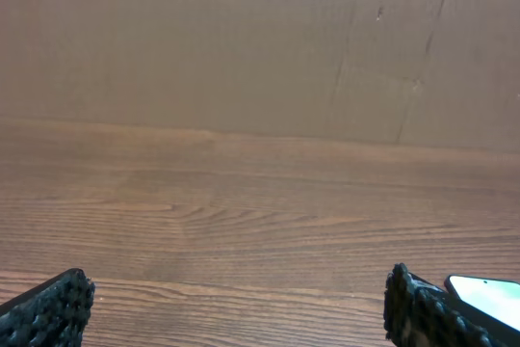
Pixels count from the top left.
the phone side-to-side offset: Right: 24.6 cm
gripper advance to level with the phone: 14.4 cm
